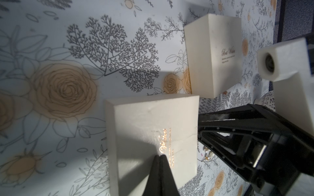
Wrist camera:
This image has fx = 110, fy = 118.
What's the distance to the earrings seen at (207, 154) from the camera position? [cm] It's about 21.4 cm away.
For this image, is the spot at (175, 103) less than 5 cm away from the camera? no
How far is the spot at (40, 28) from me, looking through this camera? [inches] The spot at (40, 28) sits about 2.9 in away.
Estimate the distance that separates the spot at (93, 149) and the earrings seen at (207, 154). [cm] roughly 20.1 cm
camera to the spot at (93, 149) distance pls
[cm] The camera is 9.9 cm from the spot at (93, 149).
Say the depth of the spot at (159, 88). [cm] That's 13.5 cm.
